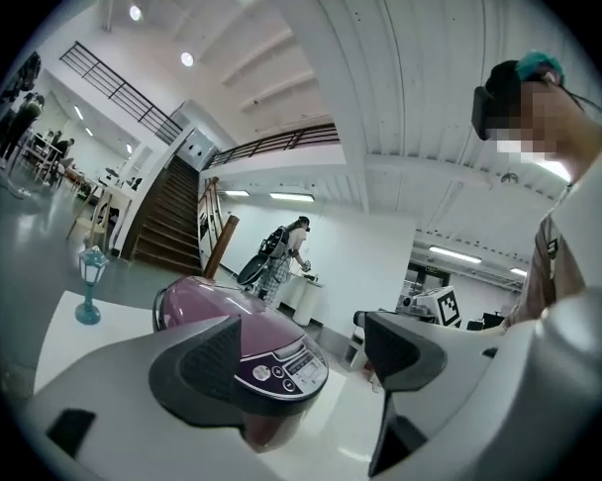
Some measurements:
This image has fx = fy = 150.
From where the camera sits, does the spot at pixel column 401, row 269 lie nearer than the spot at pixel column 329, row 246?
yes
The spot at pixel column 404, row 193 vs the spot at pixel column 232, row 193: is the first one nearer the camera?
yes
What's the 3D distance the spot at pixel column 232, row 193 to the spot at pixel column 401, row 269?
roughly 473 cm
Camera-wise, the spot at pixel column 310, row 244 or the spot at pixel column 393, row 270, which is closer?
the spot at pixel column 393, row 270
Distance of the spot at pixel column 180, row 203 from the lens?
roughly 306 cm
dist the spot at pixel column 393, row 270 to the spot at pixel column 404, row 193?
roughly 131 cm
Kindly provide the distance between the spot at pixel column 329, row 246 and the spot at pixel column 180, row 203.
roughly 366 cm
